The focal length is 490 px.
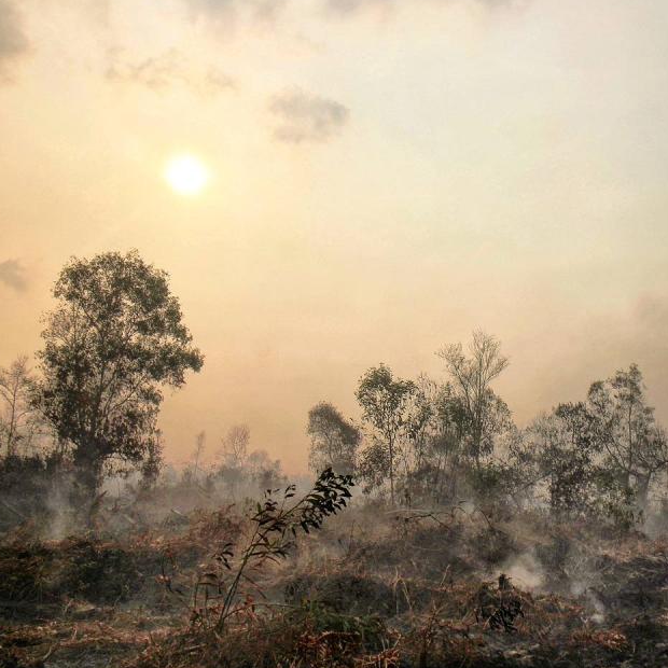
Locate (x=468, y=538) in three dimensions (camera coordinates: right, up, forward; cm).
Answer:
(420, -644, 1535)

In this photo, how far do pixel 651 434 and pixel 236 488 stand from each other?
35274 millimetres

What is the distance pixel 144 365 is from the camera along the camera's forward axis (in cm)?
2156

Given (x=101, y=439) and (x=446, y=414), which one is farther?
(x=446, y=414)

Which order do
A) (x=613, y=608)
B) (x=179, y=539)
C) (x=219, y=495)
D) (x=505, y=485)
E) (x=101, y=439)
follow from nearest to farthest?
1. (x=613, y=608)
2. (x=179, y=539)
3. (x=101, y=439)
4. (x=505, y=485)
5. (x=219, y=495)

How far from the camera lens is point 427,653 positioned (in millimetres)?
5684

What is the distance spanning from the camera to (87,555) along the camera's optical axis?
1029 centimetres

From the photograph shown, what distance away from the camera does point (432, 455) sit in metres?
26.3

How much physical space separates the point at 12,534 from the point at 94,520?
4.14 metres

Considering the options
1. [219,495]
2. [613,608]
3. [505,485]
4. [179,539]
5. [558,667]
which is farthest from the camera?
[219,495]

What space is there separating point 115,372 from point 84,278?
4.40m

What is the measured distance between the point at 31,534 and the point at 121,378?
9139 mm

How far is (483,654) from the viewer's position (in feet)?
19.9

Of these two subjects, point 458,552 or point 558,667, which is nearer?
point 558,667

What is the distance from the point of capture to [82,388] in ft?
65.8

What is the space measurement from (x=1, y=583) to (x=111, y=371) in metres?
14.0

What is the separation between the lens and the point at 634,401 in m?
34.6

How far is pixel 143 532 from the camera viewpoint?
1343 cm

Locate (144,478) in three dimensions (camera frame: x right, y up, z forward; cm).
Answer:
(-858, -661, 2173)

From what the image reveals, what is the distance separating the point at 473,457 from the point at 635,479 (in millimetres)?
13929

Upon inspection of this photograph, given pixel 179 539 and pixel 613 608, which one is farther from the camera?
pixel 179 539

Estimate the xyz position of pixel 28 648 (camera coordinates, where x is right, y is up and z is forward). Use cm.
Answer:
(-367, -378, 568)

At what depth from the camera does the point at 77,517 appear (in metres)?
17.7
